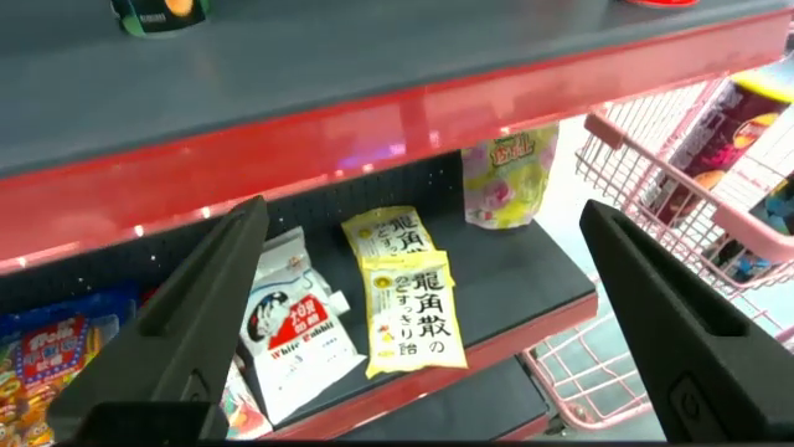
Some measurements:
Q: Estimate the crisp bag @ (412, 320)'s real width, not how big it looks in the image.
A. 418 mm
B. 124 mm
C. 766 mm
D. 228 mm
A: B
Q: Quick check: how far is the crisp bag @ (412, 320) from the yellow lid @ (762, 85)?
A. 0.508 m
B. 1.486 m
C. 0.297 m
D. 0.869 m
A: A
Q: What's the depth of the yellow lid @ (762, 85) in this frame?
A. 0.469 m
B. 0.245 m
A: A
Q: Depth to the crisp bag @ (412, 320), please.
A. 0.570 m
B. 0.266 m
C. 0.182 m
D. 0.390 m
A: A
